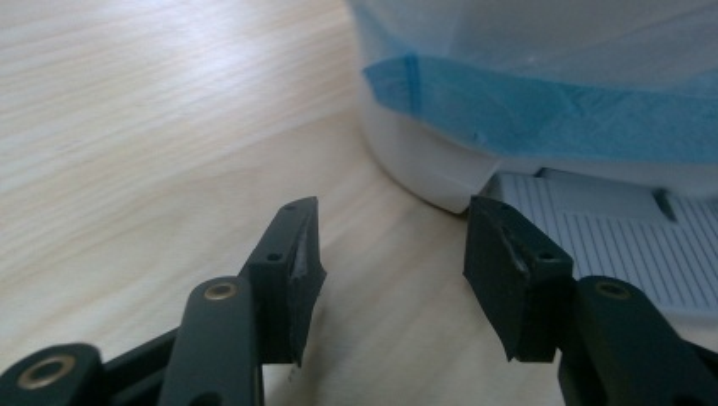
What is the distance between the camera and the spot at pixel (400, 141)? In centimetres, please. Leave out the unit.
12
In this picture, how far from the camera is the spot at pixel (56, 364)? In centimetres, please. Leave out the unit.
5
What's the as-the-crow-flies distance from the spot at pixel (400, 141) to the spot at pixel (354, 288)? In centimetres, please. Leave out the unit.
5
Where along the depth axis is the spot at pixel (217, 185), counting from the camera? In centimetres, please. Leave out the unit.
14
